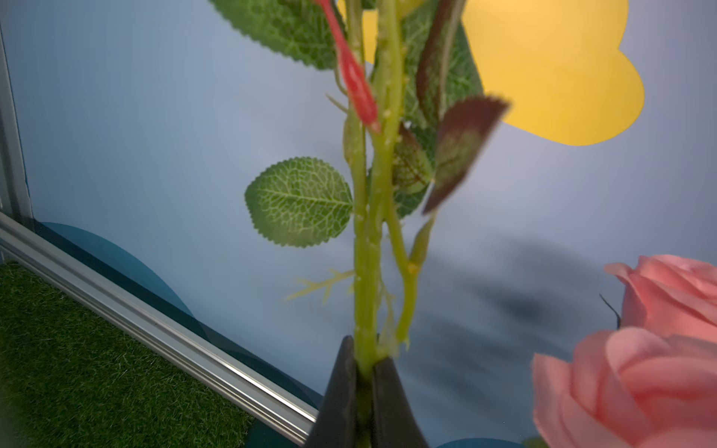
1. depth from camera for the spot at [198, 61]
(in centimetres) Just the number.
27.4
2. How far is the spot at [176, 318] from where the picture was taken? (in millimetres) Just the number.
409
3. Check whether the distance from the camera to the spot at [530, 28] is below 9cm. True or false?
False
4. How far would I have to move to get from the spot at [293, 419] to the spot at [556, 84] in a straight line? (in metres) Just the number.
0.458
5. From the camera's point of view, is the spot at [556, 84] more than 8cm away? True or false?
True
